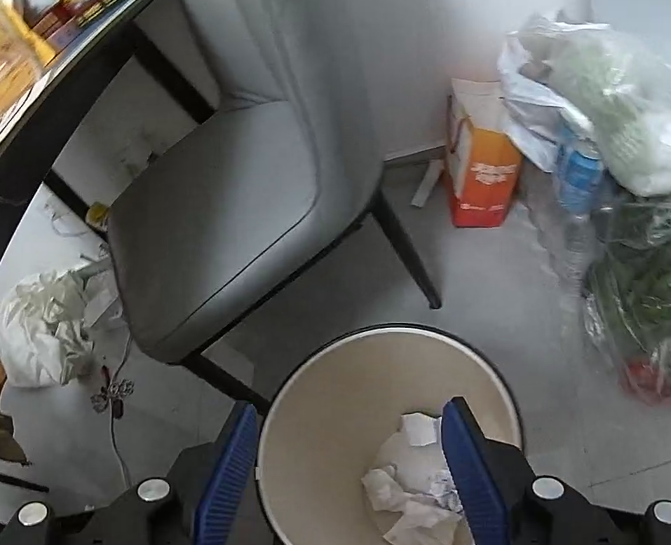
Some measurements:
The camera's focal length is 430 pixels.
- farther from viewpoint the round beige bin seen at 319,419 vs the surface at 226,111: the surface at 226,111
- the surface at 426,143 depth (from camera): 99.4 centimeters
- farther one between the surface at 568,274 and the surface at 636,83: the surface at 568,274
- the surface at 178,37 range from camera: 70.3 centimeters
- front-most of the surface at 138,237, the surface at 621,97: the surface at 621,97
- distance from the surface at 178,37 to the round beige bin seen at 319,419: 72.4 centimeters
